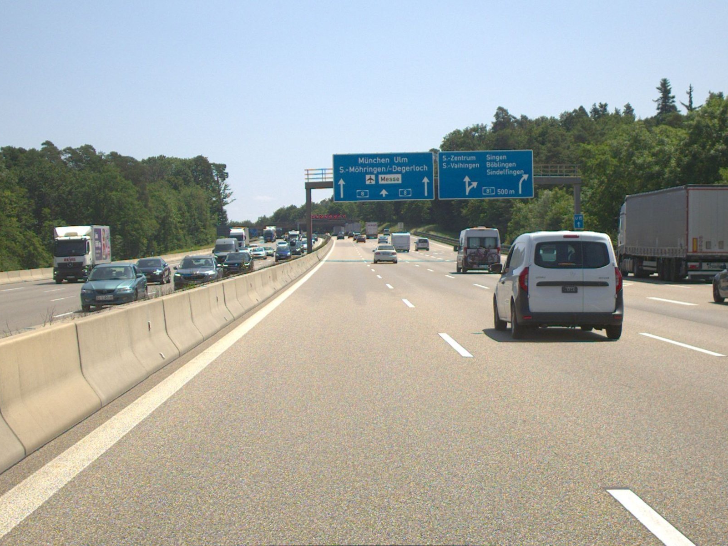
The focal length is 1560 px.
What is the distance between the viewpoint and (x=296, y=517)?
8795 millimetres

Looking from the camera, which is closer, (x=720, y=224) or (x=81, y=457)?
(x=81, y=457)

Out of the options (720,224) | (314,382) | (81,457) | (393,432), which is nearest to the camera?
(81,457)

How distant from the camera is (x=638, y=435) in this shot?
42.1ft

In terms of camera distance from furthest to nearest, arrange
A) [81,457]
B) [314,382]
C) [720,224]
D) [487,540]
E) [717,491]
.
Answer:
1. [720,224]
2. [314,382]
3. [81,457]
4. [717,491]
5. [487,540]

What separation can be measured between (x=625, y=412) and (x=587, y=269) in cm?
971

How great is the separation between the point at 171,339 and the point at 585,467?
411 inches

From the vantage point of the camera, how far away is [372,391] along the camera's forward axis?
655 inches

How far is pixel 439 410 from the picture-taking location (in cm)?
1470

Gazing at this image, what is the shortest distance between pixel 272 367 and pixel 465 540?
11.6 metres

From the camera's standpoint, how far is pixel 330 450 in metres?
11.9

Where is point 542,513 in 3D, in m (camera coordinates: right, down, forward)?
(1.04, 1.39, 9.06)

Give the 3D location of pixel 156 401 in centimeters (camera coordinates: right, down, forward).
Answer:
(-205, 126, 1543)

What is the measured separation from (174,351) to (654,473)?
10.6 metres

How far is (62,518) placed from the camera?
348 inches

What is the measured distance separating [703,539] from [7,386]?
5.24 meters

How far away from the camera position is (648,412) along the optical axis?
576 inches

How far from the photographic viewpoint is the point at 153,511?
904cm

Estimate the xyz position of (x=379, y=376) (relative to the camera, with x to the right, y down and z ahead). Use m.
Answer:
(0.18, 1.22, 18.43)

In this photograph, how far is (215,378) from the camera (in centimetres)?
1814

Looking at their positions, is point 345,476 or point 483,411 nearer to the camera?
point 345,476

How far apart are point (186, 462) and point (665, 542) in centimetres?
413

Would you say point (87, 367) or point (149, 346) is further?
point (149, 346)
